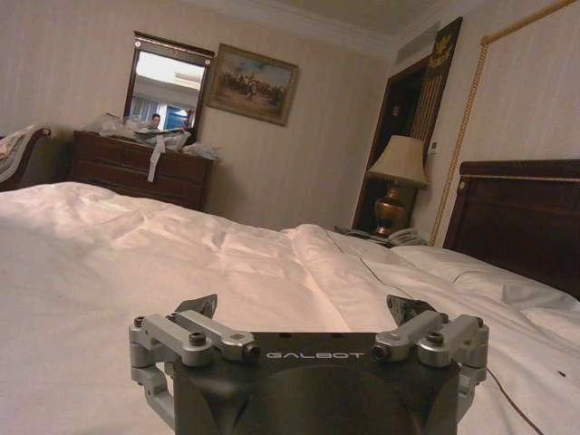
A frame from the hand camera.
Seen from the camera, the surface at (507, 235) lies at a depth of 1.70 metres.
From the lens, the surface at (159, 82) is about 3.43 metres away.
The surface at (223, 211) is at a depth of 3.77 metres.
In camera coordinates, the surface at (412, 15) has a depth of 3.21 metres.
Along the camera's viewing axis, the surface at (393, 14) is 3.27 metres out.
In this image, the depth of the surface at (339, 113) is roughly 3.79 metres.
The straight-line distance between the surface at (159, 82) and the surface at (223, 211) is 1.42 metres.
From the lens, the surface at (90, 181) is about 3.07 metres away.
